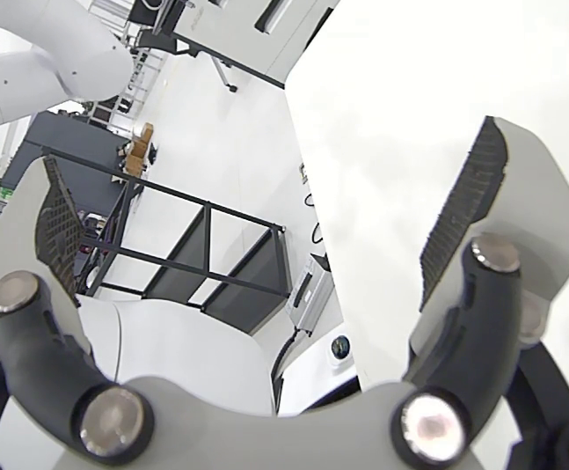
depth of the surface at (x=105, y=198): 10 ft
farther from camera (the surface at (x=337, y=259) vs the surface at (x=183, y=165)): the surface at (x=183, y=165)
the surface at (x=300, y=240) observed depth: 6 ft
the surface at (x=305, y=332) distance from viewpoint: 5 ft
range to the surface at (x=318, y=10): 3 ft
